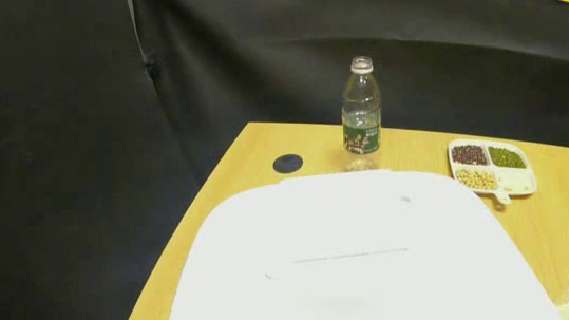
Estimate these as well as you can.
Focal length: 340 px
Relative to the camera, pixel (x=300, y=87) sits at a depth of 70.7 cm.
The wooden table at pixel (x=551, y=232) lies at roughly 34.0 cm from the camera.
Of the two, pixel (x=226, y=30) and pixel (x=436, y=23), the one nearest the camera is pixel (x=436, y=23).
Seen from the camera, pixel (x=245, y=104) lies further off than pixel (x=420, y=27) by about 18.3 cm.
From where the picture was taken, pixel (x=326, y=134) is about 63.9 cm away.
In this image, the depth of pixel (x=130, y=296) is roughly 74.4 cm.
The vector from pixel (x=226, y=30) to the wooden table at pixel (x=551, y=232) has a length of 73.0 cm.
